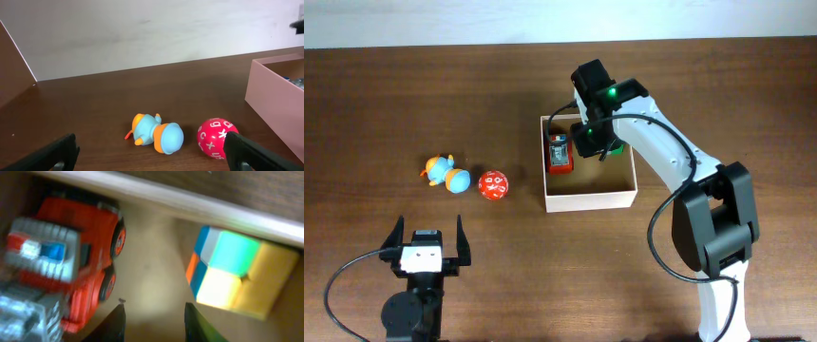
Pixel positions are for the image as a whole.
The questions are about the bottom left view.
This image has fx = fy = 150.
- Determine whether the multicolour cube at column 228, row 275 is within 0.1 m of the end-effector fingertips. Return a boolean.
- true
